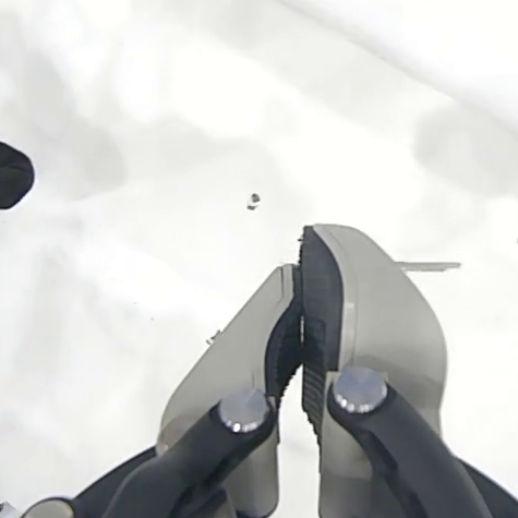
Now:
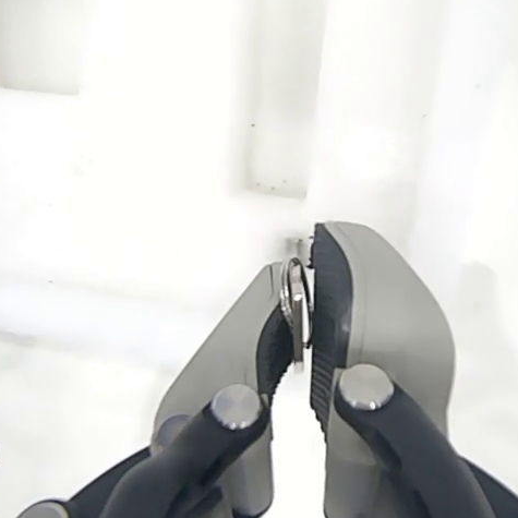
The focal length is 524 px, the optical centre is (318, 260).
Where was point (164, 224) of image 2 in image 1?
out of view
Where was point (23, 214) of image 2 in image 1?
out of view
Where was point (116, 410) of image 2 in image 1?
[393, 196]
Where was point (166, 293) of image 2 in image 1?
out of view
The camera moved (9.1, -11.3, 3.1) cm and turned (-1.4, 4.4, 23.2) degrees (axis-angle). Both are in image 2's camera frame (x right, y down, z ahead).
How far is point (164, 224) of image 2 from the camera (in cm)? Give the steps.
Match in image 1: out of view, so can't triangulate
Estimated depth ≈ 17.4 cm
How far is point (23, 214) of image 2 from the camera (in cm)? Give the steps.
Match in image 1: out of view, so can't triangulate
Estimated depth ≈ 18.2 cm
